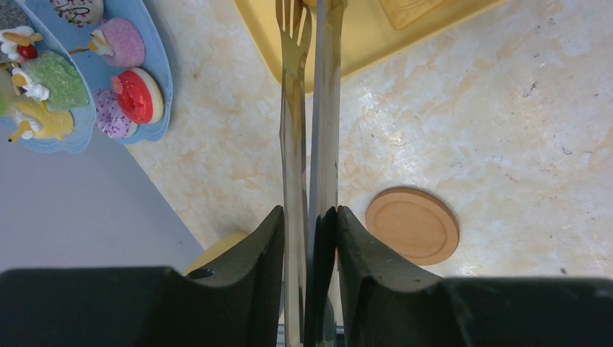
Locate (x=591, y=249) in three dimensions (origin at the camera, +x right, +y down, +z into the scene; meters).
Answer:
(0.217, 0.058, 0.239)

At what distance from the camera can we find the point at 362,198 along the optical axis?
0.324m

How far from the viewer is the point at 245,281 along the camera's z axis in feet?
0.206

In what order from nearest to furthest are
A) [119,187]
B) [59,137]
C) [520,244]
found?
[520,244]
[59,137]
[119,187]

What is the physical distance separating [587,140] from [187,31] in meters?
0.360

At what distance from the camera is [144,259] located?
534 millimetres

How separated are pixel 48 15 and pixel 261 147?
307 millimetres

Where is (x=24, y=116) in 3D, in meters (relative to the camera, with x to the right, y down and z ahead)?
(-0.291, -0.058, 0.314)

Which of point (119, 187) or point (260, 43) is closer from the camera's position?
point (260, 43)

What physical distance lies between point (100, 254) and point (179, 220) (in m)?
0.140

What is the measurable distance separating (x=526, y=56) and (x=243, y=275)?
0.741ft

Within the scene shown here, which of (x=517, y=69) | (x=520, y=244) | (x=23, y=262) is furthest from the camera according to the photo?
(x=23, y=262)

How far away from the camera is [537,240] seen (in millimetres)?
256

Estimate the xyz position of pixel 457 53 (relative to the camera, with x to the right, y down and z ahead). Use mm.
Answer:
(103, -85, 219)

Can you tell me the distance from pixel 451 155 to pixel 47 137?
41.3cm

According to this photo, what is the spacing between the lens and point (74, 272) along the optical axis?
3.4 cm

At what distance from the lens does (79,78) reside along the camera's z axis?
29.1 centimetres

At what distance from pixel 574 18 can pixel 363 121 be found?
15.3 cm

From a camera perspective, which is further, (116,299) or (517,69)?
(517,69)

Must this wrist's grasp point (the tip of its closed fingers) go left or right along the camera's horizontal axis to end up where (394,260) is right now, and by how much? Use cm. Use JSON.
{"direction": "right", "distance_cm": 2.3}

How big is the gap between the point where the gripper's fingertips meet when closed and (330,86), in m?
0.063

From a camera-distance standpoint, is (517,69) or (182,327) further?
(517,69)

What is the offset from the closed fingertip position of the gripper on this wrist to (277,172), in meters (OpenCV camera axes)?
(-0.040, -0.021, 0.216)

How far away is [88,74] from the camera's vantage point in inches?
16.20

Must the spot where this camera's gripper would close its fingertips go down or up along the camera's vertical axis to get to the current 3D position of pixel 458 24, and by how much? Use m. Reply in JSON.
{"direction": "up", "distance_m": 0.115}

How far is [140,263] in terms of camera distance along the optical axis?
528mm

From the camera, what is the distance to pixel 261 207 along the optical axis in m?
0.411
